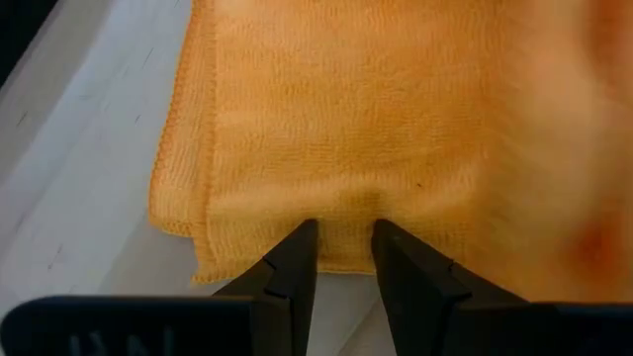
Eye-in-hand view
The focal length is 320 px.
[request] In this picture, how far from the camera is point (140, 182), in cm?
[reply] approximately 11.6 cm
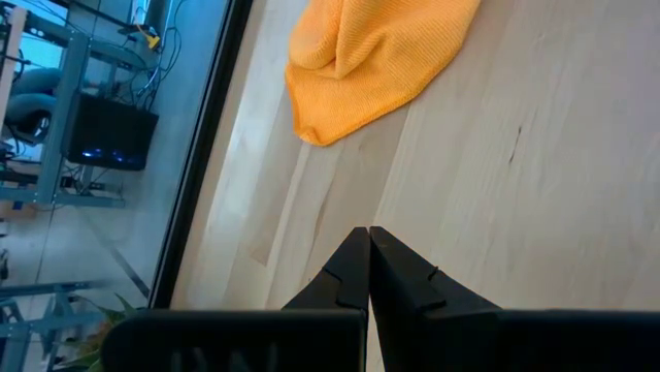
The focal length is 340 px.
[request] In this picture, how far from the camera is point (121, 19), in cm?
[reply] approximately 266.8 cm
